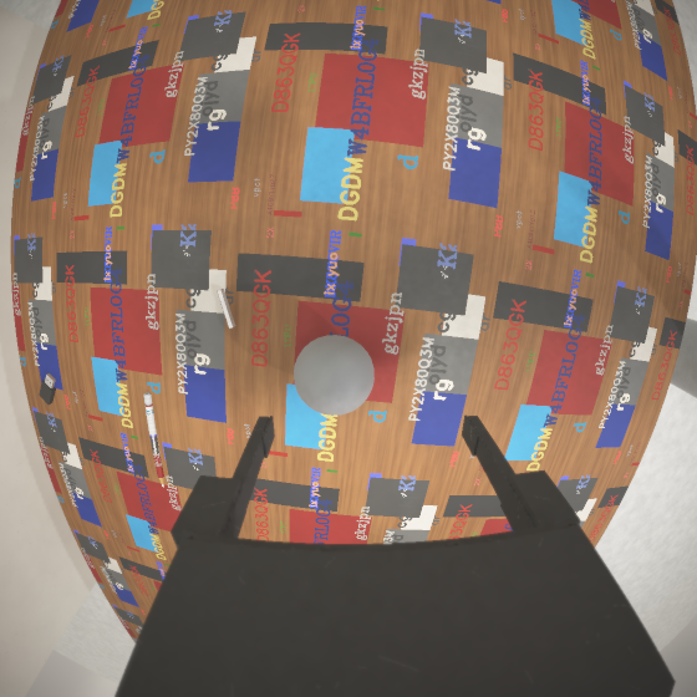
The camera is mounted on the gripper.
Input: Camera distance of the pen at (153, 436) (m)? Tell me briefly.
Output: About 0.296 m from the camera.
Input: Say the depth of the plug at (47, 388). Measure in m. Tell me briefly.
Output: About 0.287 m from the camera.
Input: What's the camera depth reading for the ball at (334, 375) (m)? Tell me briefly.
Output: Estimated at 0.221 m.
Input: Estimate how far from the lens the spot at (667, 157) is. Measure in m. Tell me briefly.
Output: Approximately 0.211 m.
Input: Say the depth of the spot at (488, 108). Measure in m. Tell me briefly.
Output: Maybe 0.217 m.
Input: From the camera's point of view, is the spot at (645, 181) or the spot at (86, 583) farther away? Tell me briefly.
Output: The spot at (86, 583).
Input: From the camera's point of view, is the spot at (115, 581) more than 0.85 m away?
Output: no
